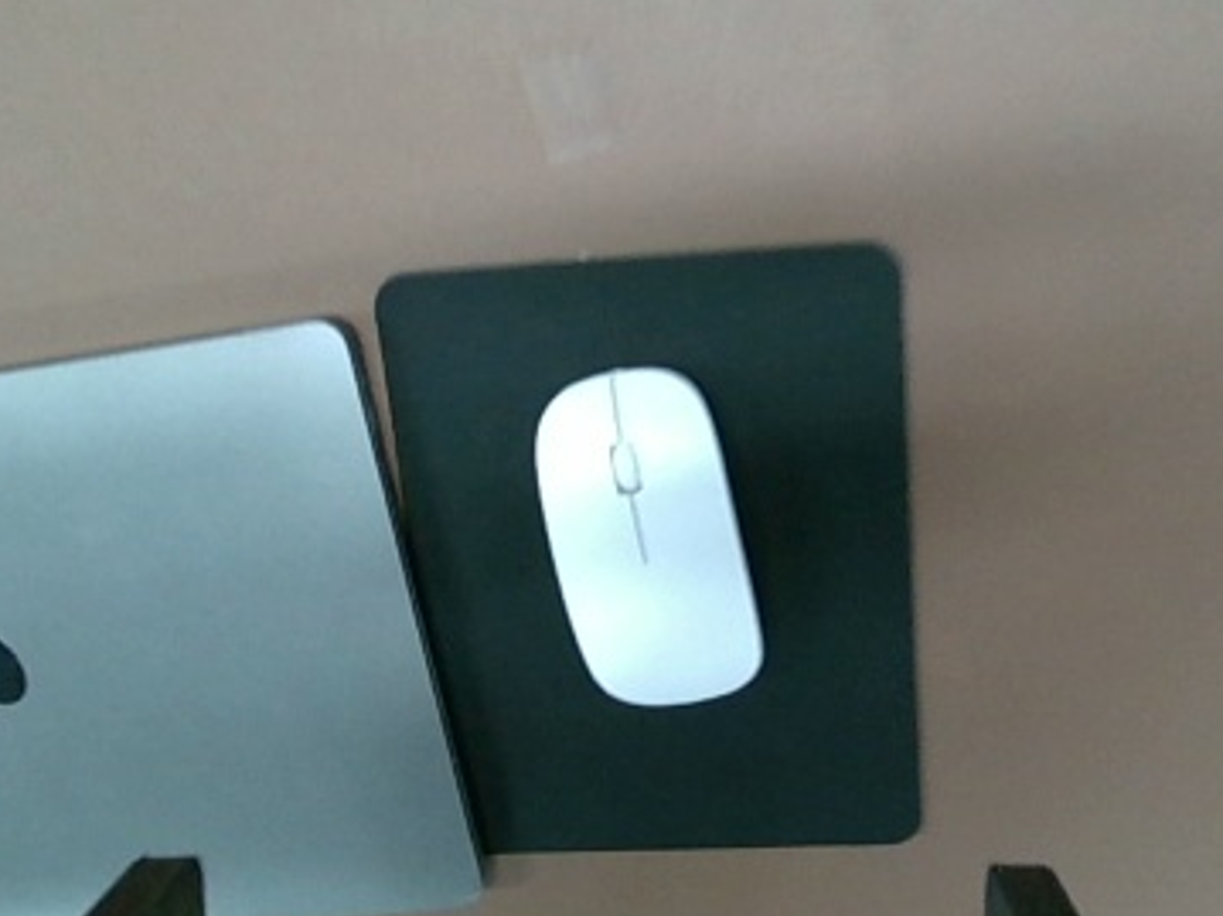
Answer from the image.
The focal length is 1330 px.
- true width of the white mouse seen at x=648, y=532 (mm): 57
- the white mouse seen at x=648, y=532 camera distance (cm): 40.9
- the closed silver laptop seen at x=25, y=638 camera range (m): 0.438
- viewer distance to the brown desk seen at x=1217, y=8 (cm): 36.9
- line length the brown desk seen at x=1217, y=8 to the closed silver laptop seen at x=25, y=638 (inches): 16.6
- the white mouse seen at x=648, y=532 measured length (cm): 11.2
